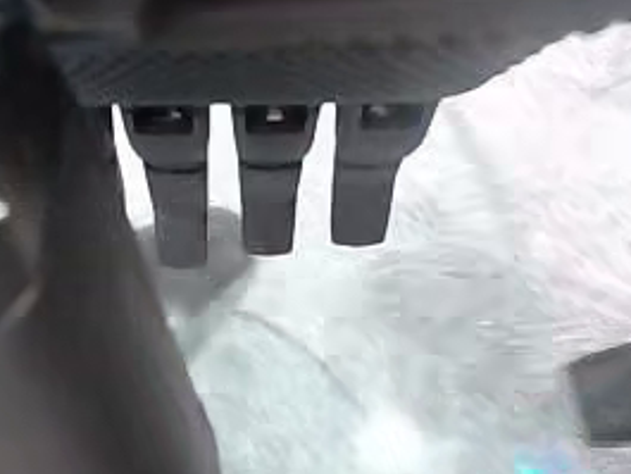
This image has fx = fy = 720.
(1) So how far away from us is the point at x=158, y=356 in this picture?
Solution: 7.3 cm
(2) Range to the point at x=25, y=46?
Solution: 5.9 cm
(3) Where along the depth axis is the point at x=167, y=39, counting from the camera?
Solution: 6.4 cm
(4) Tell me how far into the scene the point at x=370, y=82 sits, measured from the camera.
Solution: 7.9 cm
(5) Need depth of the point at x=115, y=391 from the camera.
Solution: 6.6 cm
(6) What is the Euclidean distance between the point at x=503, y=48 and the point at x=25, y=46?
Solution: 4.3 cm
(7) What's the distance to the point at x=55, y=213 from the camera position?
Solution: 5.8 cm
